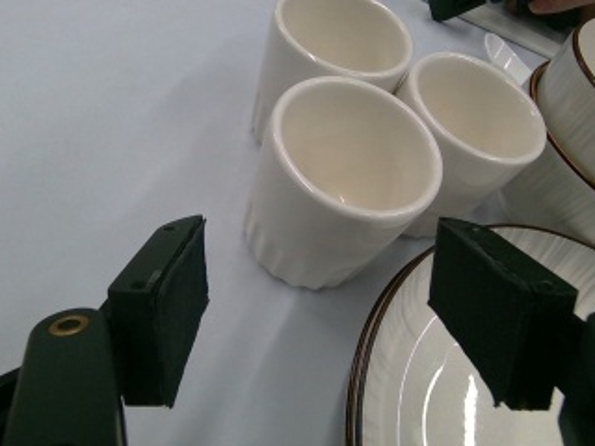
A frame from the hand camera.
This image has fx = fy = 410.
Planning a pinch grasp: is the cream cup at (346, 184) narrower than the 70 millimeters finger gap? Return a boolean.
True

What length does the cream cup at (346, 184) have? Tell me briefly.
My estimate is 84 millimeters.

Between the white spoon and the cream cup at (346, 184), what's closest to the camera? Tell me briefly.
I'd say the cream cup.

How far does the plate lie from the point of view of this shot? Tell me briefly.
The depth is 156 millimeters.

